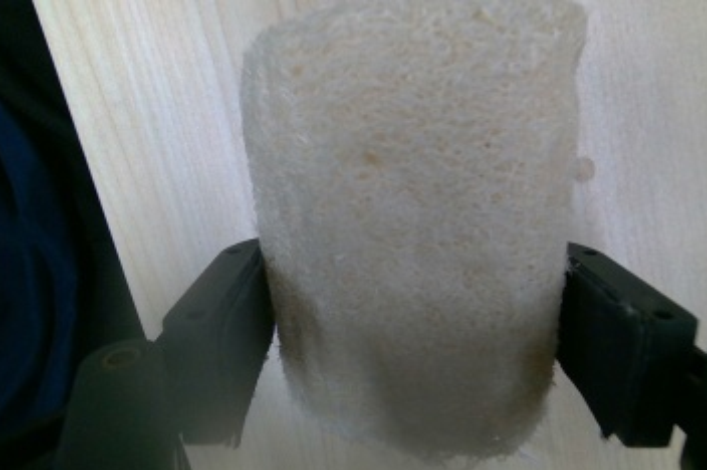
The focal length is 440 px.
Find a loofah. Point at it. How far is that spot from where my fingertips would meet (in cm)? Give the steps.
Where the fingertips would meet: at (401, 266), depth ≈ 11.2 cm
Loofah: at (414, 223), depth ≈ 6.6 cm
Forward = object depth - fingertip depth = 6.6 - 11.2 = -4.6 cm
Right of the fingertips ≈ -0.2 cm
Down from the fingertips ≈ -0.9 cm
Total distance = sqrt(forward^2 + right^2 + down^2) = sqrt((-4.6)^2 + (-0.2)^2 + (-0.9)^2) = 4.7 cm
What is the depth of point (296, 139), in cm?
6.6
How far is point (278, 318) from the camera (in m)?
0.087
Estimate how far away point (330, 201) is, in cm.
6.7
